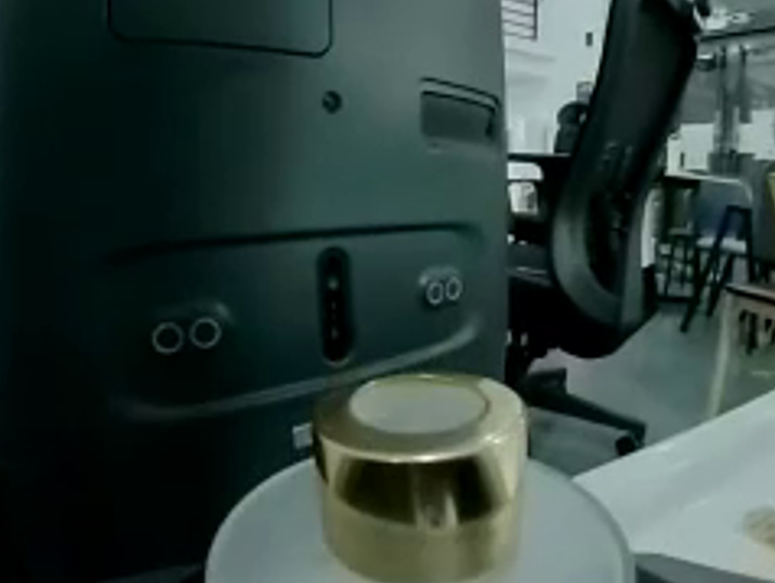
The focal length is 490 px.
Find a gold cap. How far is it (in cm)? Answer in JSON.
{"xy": [421, 460], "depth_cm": 5.4}
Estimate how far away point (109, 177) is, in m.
0.266
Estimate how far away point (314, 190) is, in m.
0.349
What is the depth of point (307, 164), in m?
0.341
